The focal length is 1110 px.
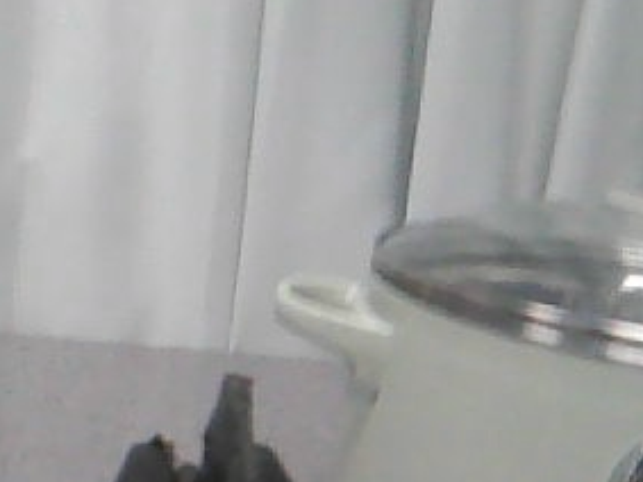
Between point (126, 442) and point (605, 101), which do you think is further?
point (605, 101)

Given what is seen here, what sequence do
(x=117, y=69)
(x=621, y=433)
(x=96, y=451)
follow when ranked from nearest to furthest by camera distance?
(x=621, y=433) < (x=96, y=451) < (x=117, y=69)

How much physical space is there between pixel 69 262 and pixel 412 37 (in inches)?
11.34

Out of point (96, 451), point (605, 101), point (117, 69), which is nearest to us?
point (96, 451)

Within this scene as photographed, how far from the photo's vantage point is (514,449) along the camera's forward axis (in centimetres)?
34.7

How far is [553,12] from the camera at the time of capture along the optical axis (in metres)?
0.80

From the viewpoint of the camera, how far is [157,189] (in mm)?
779

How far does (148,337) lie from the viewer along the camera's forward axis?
80.1 centimetres

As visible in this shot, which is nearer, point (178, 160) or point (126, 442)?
point (126, 442)

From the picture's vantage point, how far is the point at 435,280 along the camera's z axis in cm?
37.9

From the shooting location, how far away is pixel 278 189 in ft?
2.58

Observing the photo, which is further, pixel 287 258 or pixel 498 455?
pixel 287 258

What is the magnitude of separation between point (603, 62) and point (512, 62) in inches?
2.49

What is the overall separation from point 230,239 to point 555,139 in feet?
0.79

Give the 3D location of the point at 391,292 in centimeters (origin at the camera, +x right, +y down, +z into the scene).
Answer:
(2.5, 1.8, 39.8)

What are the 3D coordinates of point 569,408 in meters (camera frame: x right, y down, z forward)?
(0.072, 0.049, 0.337)

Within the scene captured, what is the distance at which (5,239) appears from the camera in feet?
2.53

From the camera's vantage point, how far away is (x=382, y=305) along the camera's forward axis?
40.4cm

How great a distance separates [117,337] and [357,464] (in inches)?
16.69

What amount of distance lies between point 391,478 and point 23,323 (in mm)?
468

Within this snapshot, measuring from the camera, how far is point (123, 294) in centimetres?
79.3

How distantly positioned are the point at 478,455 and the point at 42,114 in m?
0.49

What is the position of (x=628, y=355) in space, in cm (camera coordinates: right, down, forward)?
(8.7, 3.3, 33.0)
